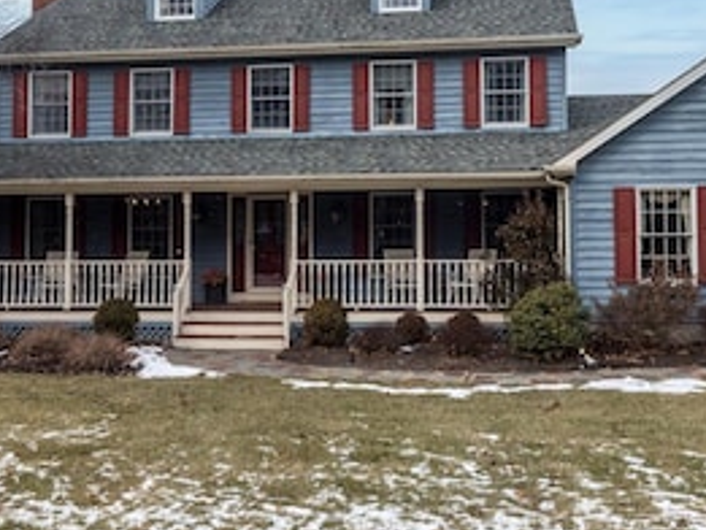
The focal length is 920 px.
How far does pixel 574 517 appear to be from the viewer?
251 inches

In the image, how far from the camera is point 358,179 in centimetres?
1626

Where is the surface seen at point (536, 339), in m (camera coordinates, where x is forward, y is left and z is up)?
(14.30, -2.86, -1.13)

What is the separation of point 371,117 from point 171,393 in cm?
852

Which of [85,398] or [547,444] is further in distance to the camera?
[85,398]

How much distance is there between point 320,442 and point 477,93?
35.4ft

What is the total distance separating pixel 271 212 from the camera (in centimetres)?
1893

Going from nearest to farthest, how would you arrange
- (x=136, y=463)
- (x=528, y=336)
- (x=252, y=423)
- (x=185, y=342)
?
(x=136, y=463), (x=252, y=423), (x=528, y=336), (x=185, y=342)

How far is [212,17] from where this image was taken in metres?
19.7

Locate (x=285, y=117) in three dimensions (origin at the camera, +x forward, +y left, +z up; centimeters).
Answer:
(1880, 137, 305)

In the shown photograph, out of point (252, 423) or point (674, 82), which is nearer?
point (252, 423)

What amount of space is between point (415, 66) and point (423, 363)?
6.68 meters

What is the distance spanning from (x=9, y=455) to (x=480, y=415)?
464cm

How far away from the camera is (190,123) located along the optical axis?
19.1 m

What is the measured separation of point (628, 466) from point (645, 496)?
88 centimetres

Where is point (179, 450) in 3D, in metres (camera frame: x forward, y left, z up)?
(8.52, 1.51, -1.61)

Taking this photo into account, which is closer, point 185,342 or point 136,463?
point 136,463

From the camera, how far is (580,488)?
7080 mm

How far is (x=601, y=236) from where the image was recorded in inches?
608

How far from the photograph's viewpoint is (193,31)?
19.2 meters

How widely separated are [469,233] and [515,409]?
26.5 ft

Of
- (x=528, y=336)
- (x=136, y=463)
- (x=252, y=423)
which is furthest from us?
(x=528, y=336)

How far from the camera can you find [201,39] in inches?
746
